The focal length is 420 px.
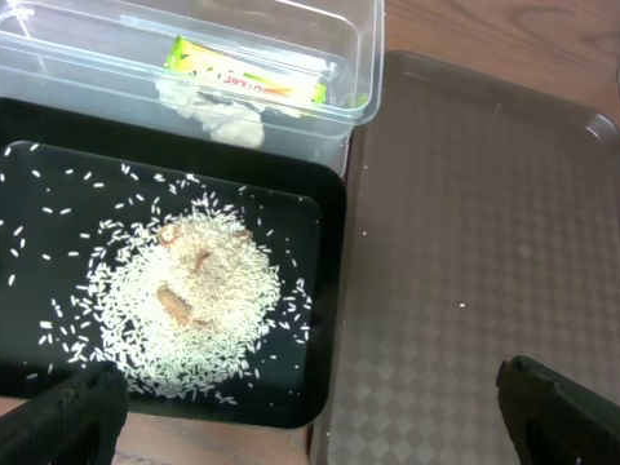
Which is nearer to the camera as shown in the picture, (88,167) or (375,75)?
(375,75)

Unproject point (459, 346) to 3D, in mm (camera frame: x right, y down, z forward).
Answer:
(119, 91, 334)

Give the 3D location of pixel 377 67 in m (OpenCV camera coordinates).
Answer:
(0.046, -0.111, 0.282)

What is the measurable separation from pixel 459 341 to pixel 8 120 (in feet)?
1.24

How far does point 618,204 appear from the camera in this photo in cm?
42.2

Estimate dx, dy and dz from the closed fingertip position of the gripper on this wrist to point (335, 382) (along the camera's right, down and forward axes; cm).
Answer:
(1.9, 7.5, 20.9)

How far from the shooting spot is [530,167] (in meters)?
0.41

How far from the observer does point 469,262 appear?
363 millimetres

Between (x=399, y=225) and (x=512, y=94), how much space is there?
8.09 inches

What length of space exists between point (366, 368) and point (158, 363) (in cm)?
14.8

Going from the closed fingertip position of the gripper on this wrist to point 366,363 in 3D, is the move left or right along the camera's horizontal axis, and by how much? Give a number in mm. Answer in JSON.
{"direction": "right", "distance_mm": 43}

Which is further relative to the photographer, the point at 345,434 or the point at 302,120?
the point at 345,434

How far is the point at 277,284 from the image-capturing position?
319mm

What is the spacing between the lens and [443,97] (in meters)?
0.42

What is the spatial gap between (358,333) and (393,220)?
0.10m

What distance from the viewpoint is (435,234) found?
365mm

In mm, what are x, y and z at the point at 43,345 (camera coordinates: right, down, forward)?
(-175, 74, 273)

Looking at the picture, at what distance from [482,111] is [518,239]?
13.8 centimetres

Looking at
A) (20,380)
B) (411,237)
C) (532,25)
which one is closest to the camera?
(20,380)

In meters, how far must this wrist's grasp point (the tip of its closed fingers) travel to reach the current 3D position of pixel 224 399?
0.21

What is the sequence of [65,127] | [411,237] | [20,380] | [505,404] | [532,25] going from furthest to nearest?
1. [532,25]
2. [411,237]
3. [65,127]
4. [20,380]
5. [505,404]

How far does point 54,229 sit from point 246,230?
0.14 m

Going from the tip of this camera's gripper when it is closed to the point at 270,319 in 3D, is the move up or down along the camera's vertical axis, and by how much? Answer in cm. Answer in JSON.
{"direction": "down", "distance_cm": 3.0}

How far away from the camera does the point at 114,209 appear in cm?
31.2

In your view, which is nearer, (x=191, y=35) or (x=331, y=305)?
(x=331, y=305)

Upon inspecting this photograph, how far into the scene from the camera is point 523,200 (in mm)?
399

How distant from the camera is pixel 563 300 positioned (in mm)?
371
